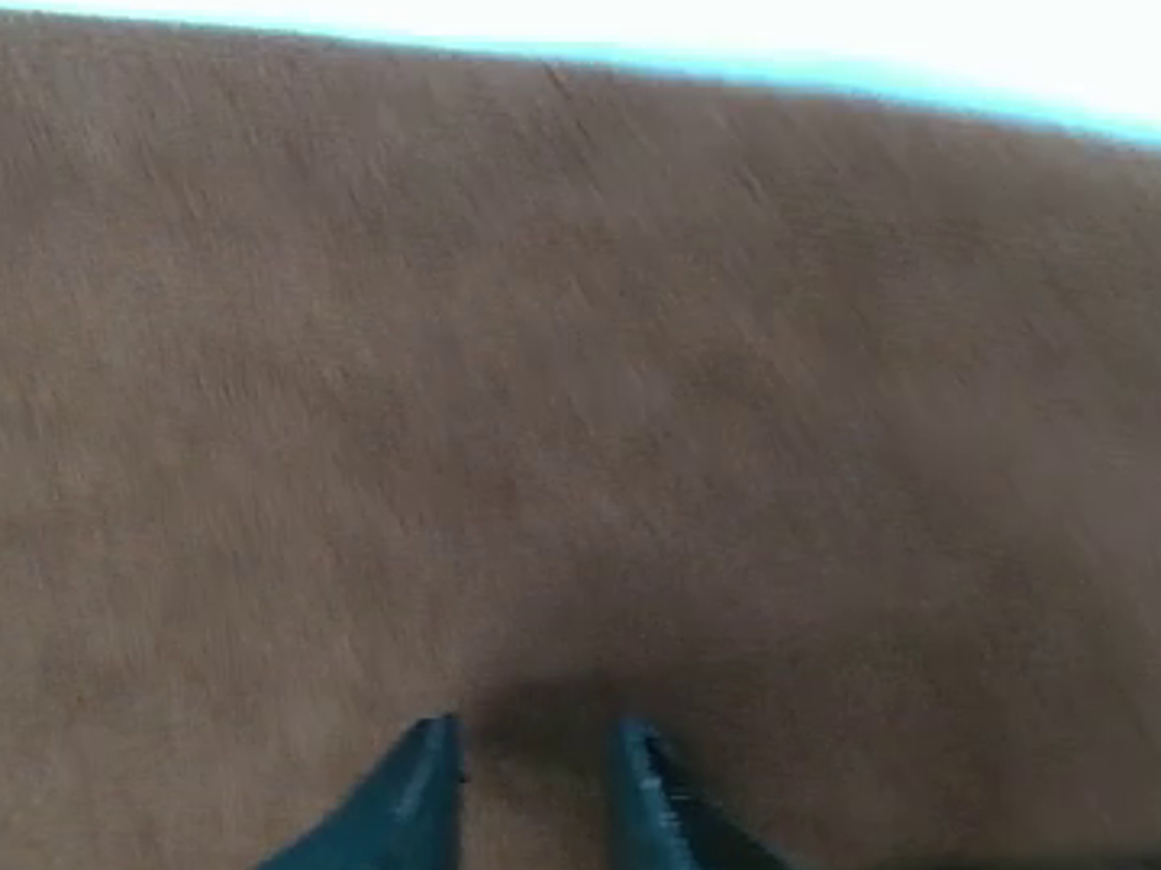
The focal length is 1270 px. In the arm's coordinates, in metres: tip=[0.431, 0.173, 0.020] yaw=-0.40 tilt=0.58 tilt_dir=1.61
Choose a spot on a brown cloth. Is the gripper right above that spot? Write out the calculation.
Brown cloth: at (33, 430)
Where the gripper would land: (551, 715)
Error right in the image ≈ -0.068 m
Error up in the image ≈ 0.032 m
Image right, in the arm's axes = (cos(yaw), sin(yaw)) = (cos(-0.40), sin(-0.40)) = (0.921, -0.389)
Image up, in the arm's axes = (-sin(yaw), cos(yaw)) = (0.389, 0.921)
Move = error right × image right + error up × image up = -0.068 × (0.921, -0.389) + 0.032 × (0.389, 0.921) = (-0.050, 0.056) m
New position = tip + move = (0.431, 0.173) + (-0.050, 0.056) = (0.381, 0.229) m
Length of the move = √((-0.050)² + 0.056²) = 0.075 m
Lined up (within 0.02 m)? 0.075 ≥ 0.02, so no
